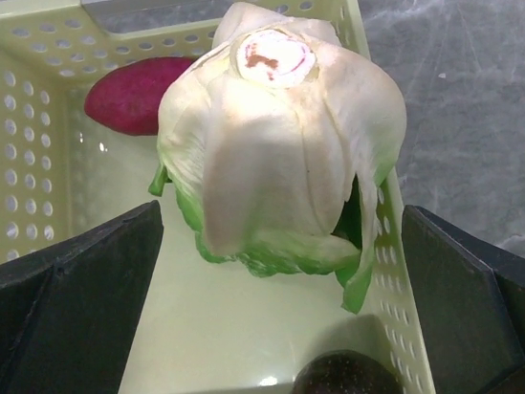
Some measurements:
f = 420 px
For alignment with the basket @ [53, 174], what lateral step should the arm take? Measure in m.
=> 0.152 m to the left
Q: lateral offset of the fruit @ [125, 95] from the end effector's fingertips. Measure in m.
=> 0.097 m to the left
Tell me how far into the scene the fruit @ [125, 95] sits, measured from the camera. Measure in m.
=> Roughly 0.246 m
